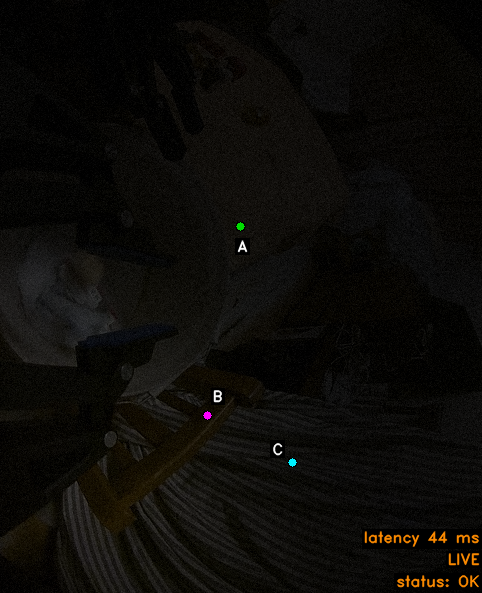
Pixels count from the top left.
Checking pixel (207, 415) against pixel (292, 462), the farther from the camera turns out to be pixel (292, 462).
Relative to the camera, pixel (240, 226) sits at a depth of 338 millimeters.
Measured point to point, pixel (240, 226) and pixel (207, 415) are 270 millimeters apart.
